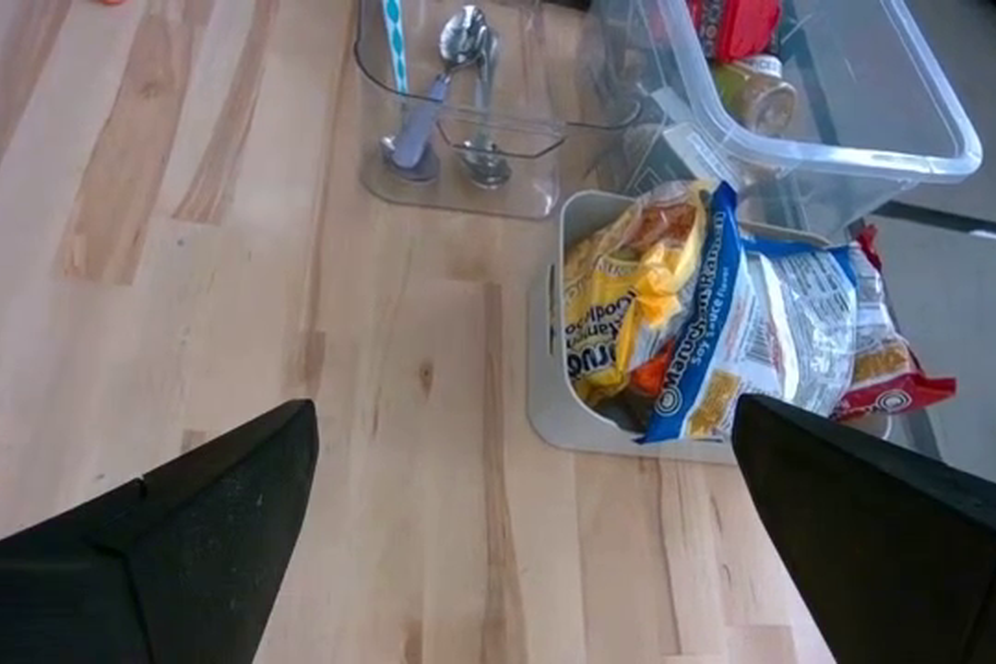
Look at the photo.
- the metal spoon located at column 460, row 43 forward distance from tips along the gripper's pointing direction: 43.1 centimetres.
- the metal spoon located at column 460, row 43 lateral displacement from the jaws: Left: 3.0 centimetres.
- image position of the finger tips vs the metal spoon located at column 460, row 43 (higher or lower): Lower.
